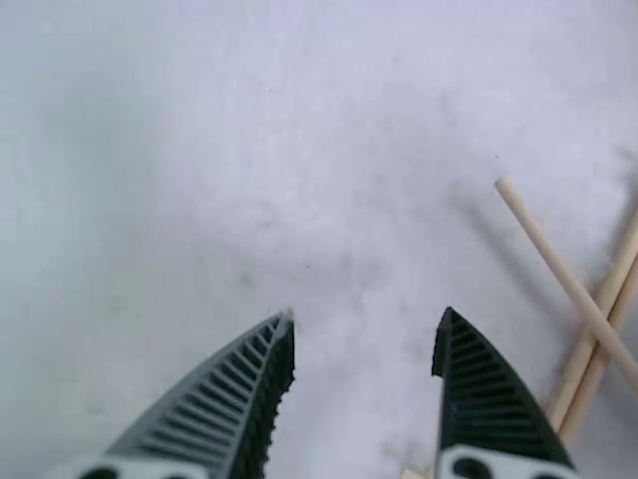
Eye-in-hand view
Q: What depth does the camera see the spot at pixel x=98, y=433 at in mm? Digits only.
A: 159
Q: What's the spatial distance between the spot at pixel x=555, y=109 and the spot at pixel x=188, y=262 in mm? Digits only.
A: 137
Q: Give the depth of the spot at pixel x=188, y=262 relative to the camera. (in mm) Digits only.
A: 161
Q: Is the spot at pixel x=528, y=451 more in the foreground than the spot at pixel x=555, y=109?
A: yes
Q: In three-dimensional space, how far apart are the spot at pixel x=108, y=41 and the spot at pixel x=98, y=433 in mm? Digits only.
A: 141
